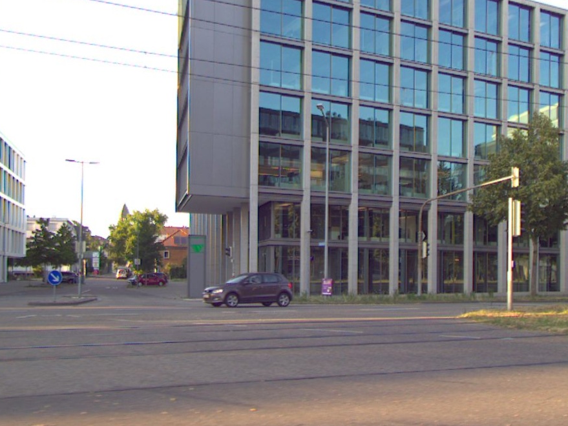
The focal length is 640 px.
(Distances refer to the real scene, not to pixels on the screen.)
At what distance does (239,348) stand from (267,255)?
47065 millimetres

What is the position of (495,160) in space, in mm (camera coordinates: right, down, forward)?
(13202, -3092, 40245)

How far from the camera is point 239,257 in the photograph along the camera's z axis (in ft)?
158

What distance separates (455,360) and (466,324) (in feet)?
18.6

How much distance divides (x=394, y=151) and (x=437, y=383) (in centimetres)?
4375

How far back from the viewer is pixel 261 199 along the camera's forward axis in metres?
50.0

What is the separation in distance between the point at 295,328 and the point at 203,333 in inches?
81.3

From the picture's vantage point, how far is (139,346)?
32.4ft

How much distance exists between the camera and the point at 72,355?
28.6ft

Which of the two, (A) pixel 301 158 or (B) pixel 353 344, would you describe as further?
(A) pixel 301 158

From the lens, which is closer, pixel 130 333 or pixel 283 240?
pixel 130 333

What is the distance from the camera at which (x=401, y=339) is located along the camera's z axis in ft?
37.1

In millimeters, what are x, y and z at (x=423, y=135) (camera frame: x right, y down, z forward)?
(11341, -6018, 52376)

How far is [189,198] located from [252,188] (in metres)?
7.27

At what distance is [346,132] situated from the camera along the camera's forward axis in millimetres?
48838

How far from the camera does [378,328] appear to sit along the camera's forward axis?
526 inches

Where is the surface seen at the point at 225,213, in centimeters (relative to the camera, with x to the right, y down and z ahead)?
(-519, 2, 5613)

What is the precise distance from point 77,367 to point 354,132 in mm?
42247

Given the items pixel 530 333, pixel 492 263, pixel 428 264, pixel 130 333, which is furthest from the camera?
pixel 492 263

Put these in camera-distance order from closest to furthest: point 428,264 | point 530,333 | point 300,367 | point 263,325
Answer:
1. point 300,367
2. point 530,333
3. point 263,325
4. point 428,264

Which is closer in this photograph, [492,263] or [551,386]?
[551,386]

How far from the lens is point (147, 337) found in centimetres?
1113

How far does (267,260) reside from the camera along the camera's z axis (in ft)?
155
